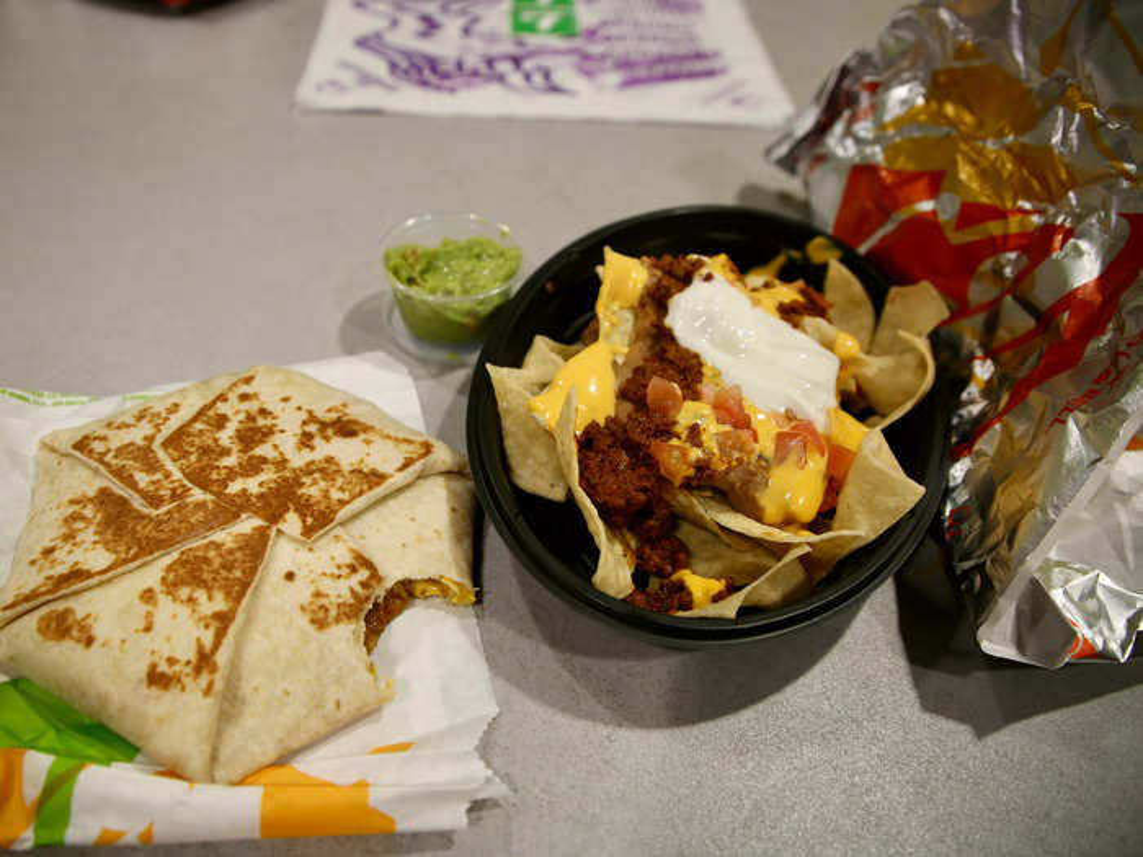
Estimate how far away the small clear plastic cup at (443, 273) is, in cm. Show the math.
Edges: (381, 263), (523, 263)
True span ≈ 6.6 cm
Span in pixels = 523 - 381 = 142 px
Focal length ≈ 910 px
Distance = focal length * true span / span in pixels = 910 * 6.6 / 142 = 42.3 cm
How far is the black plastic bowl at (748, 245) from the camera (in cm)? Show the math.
Edges: (466, 427), (949, 427)
True span ≈ 19.1 cm
Span in pixels = 949 - 466 = 483 px
Distance = focal length * true span / span in pixels = 910 * 19.1 / 483 = 36.0 cm
